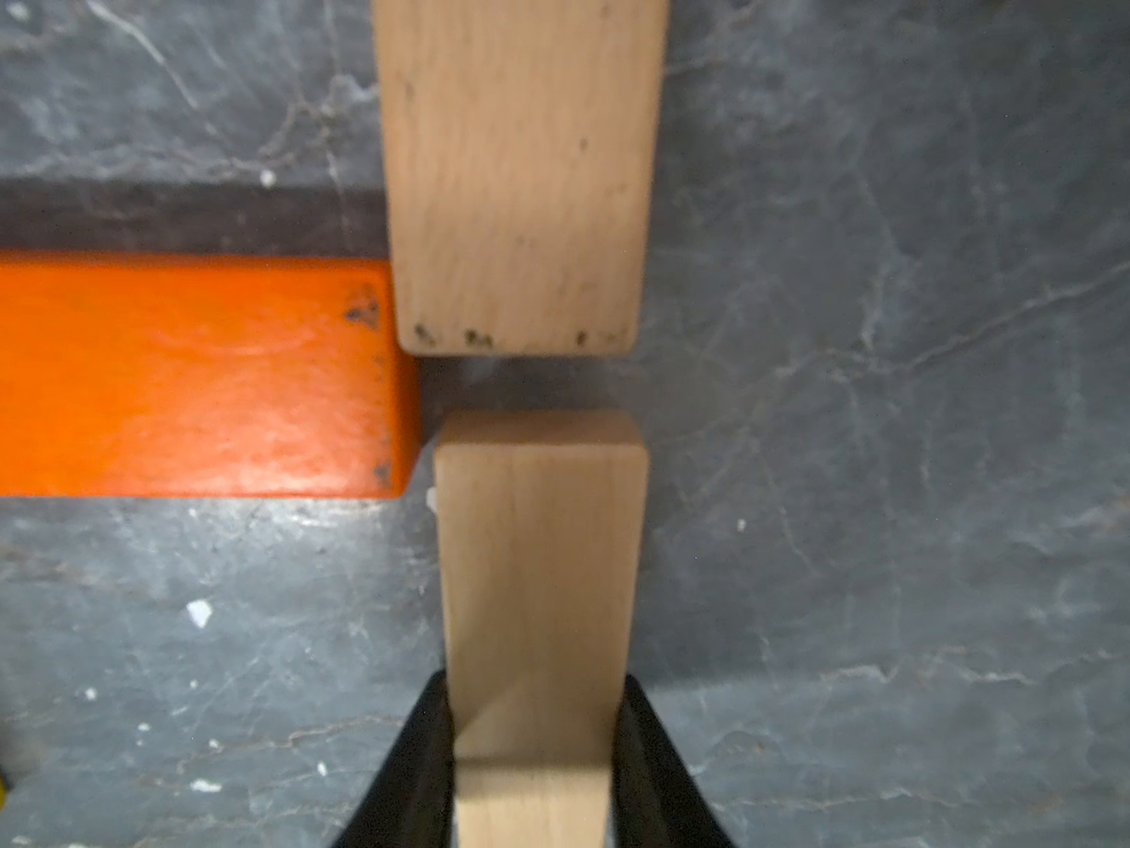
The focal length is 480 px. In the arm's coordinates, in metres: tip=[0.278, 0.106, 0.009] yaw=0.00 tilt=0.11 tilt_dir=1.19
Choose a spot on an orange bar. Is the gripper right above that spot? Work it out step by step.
Orange bar: at (94, 375)
Where the gripper would land: (541, 695)
Gap right in the picture ≈ -0.057 m
Gap up in the picture ≈ 0.065 m
Picture right, in the arm's axes = (cos(yaw), sin(yaw)) = (cos(0.00), sin(0.00)) = (1.000, 0.000)
Picture up, in the arm's axes = (-sin(yaw), cos(yaw)) = (0.000, 1.000)
Move = gap right × picture right + gap up × picture up = -0.057 × (1.000, 0.000) + 0.065 × (0.000, 1.000) = (-0.057, 0.065) m
New position = tip + move = (0.278, 0.106) + (-0.057, 0.065) = (0.221, 0.171) m
Length of the move = √((-0.057)² + 0.065²) = 0.086 m
Lined up (within 0.02 m)? 0.086 ≥ 0.02, so no
